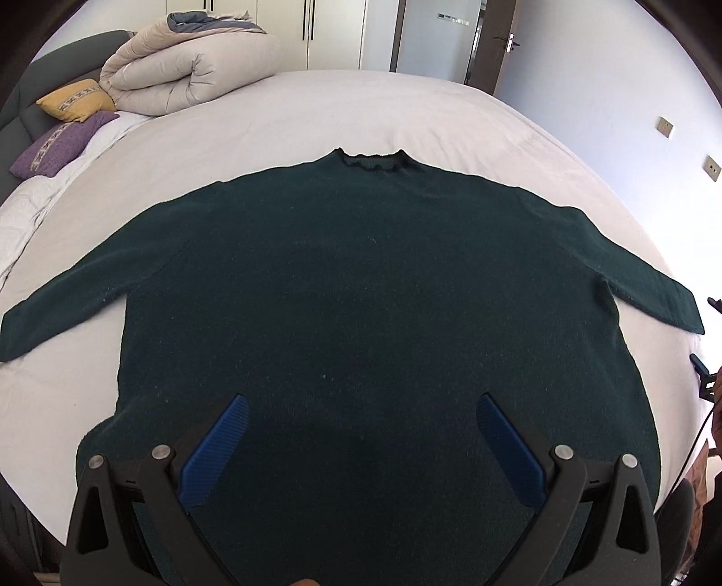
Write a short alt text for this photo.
A dark long-sleeved top is laid out flat on a bed, with gripper jaws in the foreground.
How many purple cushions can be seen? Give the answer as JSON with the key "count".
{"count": 1}
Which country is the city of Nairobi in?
Nairobi is in Kenya.
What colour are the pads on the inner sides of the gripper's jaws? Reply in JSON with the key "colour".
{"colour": "blue"}
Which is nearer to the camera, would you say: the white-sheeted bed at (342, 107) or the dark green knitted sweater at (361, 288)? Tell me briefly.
That's the dark green knitted sweater.
